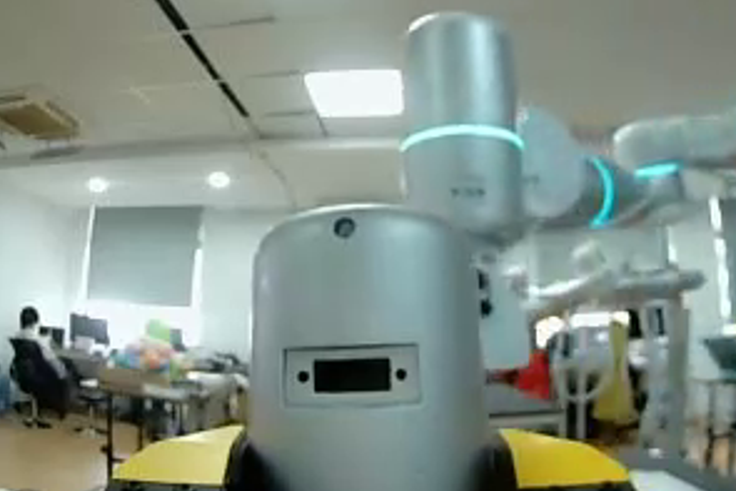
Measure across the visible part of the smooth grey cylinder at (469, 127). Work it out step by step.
Actual span: about 8.2 cm
Edges: (407, 127), (515, 127)
Apparent span = 515 - 407 = 108 px
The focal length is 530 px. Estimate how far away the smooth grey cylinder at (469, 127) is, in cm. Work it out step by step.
Depth = focal length * actual span / apparent span = 530 * 8.2 / 108 = 40.2 cm
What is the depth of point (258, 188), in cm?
507.6
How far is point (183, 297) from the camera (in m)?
5.011
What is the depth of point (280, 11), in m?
2.651
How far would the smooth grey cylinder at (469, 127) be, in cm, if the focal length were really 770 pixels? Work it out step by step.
Depth = focal length * actual span / apparent span = 770 * 8.2 / 108 = 58.5 cm
